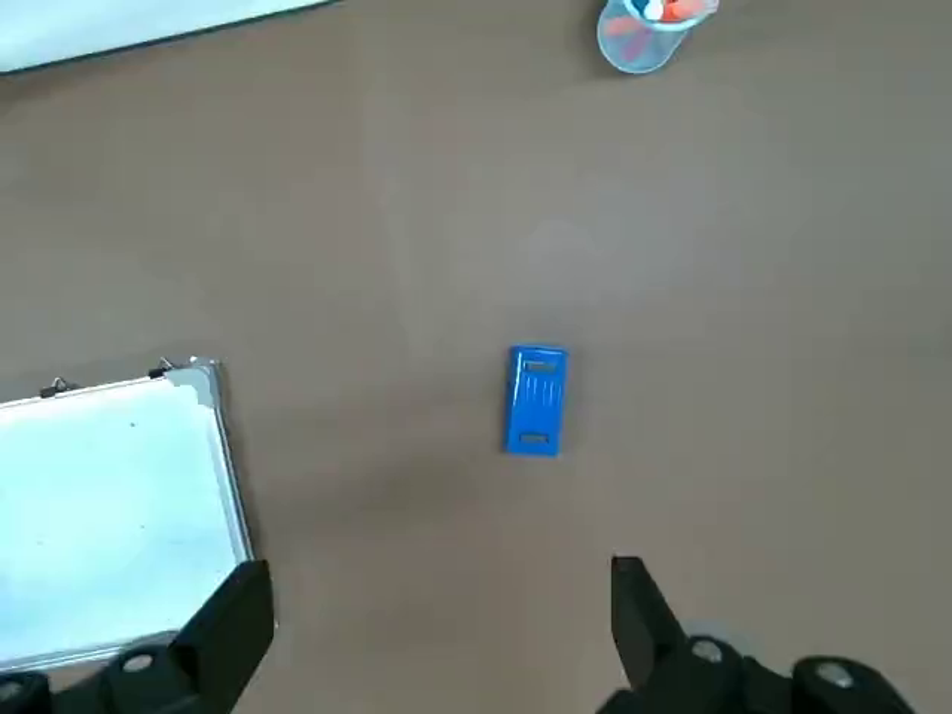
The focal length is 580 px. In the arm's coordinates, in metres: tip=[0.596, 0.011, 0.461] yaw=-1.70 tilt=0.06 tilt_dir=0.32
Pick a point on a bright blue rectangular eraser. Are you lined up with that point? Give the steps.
Bright blue rectangular eraser: pixel (537, 365)
Spot straight below the gripper: (482, 385)
Offset right in the image ~ 0.054 m
Offset up in the image ~ 0.023 m
Image right, in the arm's axes = (cos(yaw), sin(yaw)) = (cos(-1.70), sin(-1.70)) = (-0.129, -0.992)
Image up, in the arm's axes = (-sin(yaw), cos(yaw)) = (0.992, -0.129)
Move = offset right * image right + offset up * image up = 0.054 * (-0.129, -0.992) + 0.023 * (0.992, -0.129) = (0.016, -0.057) m
Target = tip + move = (0.596, 0.011) + (0.016, -0.057) = (0.612, -0.046) m
Distance to move = sqrt(0.016**2 + (-0.057)**2) = 0.059 m
Lined up (within 0.02 m)? 0.059 >= 0.02, so no
